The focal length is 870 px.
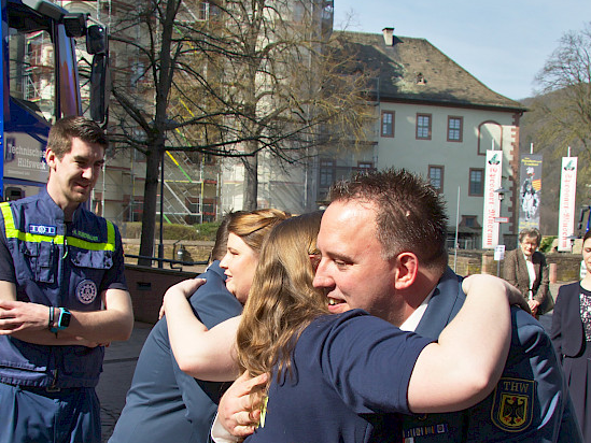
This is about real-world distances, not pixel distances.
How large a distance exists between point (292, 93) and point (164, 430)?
1032 inches

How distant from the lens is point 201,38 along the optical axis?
66.8 feet

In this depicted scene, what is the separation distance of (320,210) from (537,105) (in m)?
59.9

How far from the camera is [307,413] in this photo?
1.73m

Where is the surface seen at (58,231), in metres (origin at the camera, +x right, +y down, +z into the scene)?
(-0.96, 0.04, 3.52)

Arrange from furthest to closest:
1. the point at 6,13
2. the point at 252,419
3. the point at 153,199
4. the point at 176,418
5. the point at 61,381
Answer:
1. the point at 153,199
2. the point at 6,13
3. the point at 61,381
4. the point at 176,418
5. the point at 252,419

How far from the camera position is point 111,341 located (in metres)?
3.43

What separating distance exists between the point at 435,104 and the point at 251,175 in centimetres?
3338

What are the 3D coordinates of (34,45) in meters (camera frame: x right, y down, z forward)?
(-2.35, -1.58, 7.95)

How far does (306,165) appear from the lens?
2599cm

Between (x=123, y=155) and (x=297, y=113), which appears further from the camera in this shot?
(x=123, y=155)

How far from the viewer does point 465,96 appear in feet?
226

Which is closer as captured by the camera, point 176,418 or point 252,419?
point 252,419

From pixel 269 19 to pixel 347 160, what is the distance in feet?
123

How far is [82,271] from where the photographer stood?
141 inches

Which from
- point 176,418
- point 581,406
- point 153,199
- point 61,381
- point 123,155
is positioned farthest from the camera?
point 123,155

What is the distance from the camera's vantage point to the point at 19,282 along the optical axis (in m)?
3.42

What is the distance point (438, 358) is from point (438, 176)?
217 ft

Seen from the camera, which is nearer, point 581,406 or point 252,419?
point 252,419

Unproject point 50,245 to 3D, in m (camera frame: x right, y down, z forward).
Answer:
(-0.99, 0.10, 3.49)

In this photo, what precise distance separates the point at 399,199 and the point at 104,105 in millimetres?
6676

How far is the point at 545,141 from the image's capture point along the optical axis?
58204 millimetres

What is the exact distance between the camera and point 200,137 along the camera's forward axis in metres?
23.9
